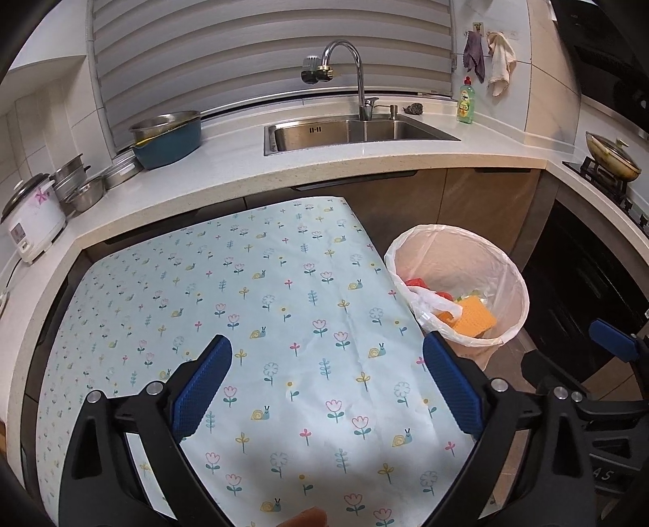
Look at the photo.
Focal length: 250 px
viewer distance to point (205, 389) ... 8.1 centimeters.
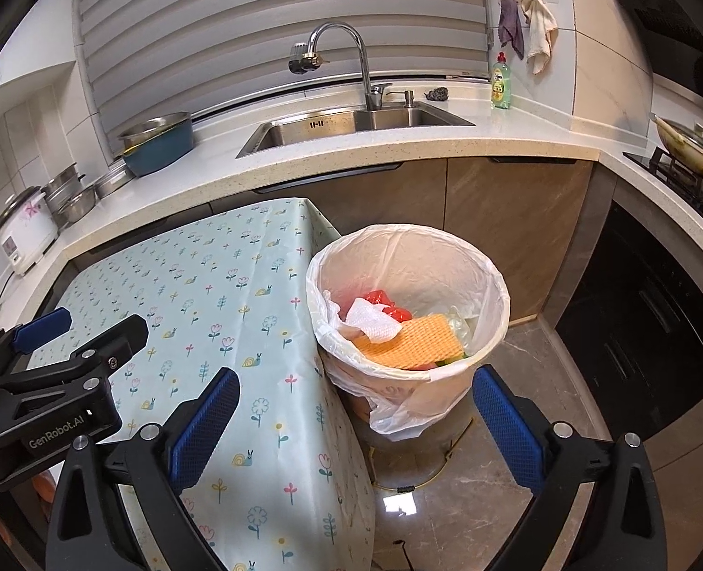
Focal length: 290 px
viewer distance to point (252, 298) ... 33.0 centimeters.
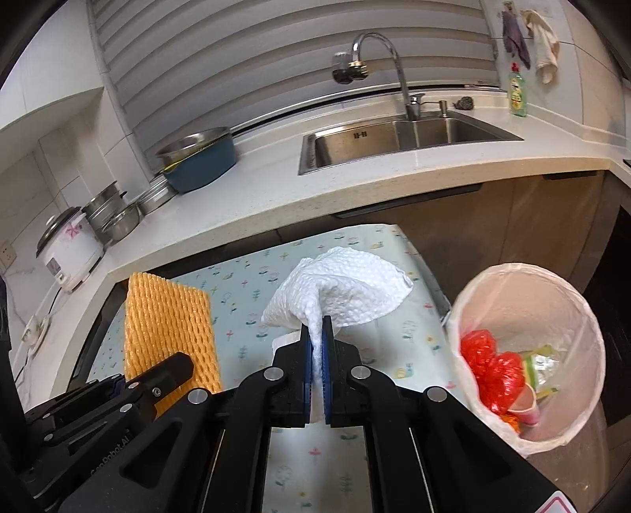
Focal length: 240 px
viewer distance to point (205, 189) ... 65.7 centimeters.
